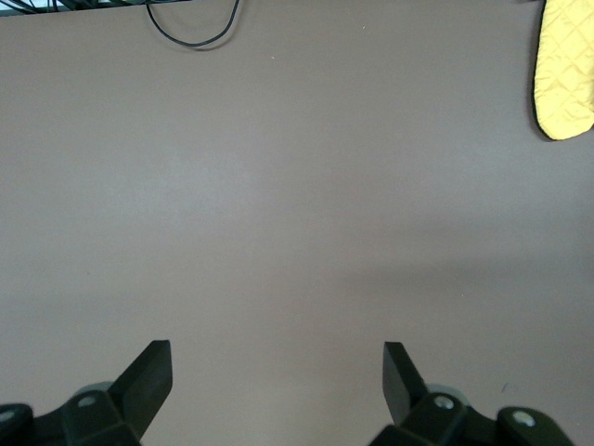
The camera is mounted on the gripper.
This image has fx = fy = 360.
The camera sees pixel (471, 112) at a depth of 0.587 m.
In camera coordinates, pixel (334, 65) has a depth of 0.590 m.
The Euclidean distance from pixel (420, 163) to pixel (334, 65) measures 0.216 m.
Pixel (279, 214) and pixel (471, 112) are 0.356 m apart.
